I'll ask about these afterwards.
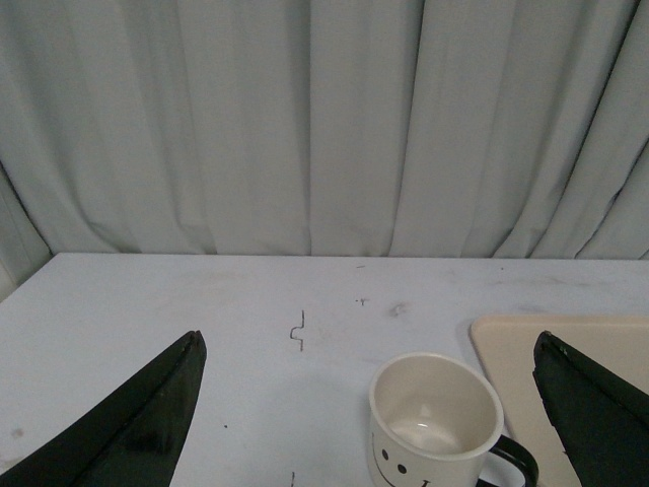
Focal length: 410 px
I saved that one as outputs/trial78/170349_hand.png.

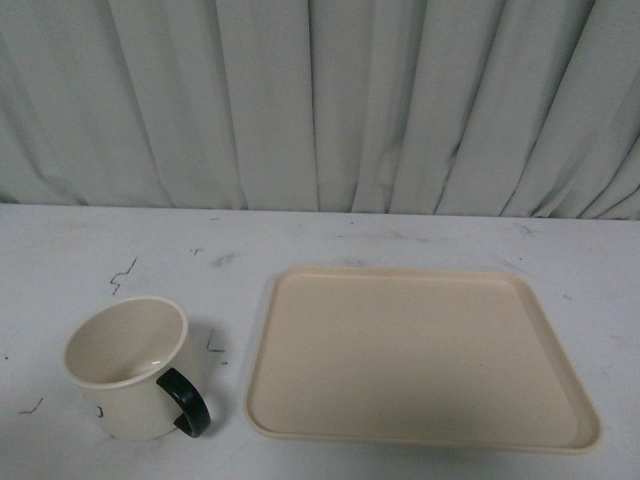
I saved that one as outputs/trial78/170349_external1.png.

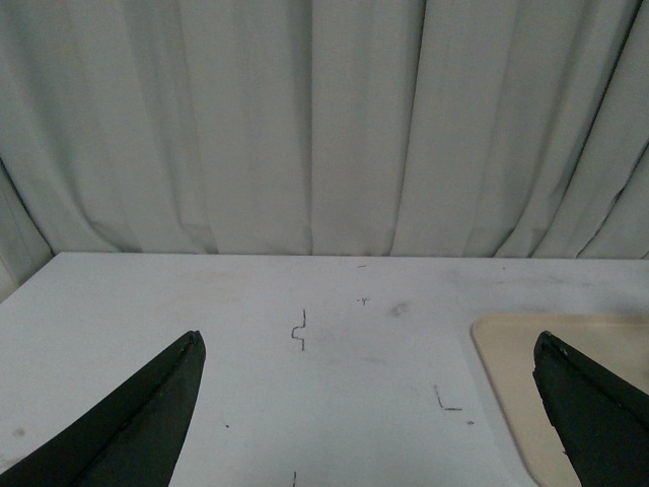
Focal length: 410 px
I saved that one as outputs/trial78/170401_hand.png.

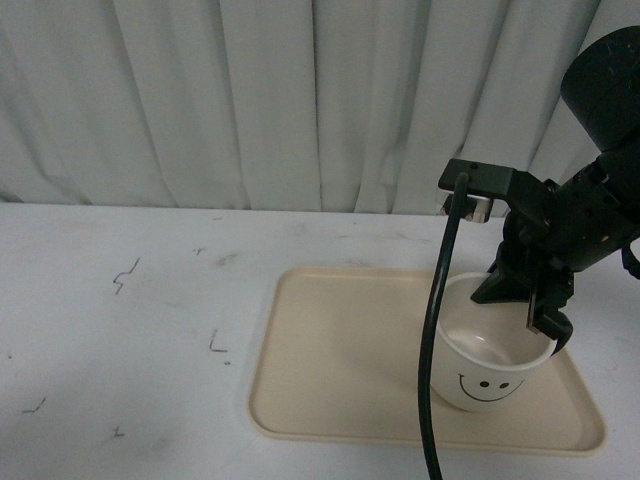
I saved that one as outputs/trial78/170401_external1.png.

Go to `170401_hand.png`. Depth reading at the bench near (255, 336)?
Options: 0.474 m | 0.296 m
0.474 m
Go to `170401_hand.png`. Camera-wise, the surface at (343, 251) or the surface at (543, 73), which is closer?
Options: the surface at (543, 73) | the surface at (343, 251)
the surface at (543, 73)
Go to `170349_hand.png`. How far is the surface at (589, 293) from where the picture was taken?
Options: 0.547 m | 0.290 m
0.547 m
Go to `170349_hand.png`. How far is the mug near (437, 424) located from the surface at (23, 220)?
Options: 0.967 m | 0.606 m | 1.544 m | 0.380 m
0.606 m
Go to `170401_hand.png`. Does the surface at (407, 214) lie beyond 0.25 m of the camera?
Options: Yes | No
Yes
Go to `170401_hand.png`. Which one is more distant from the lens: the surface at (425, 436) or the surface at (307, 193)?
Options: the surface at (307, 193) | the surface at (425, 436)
the surface at (307, 193)
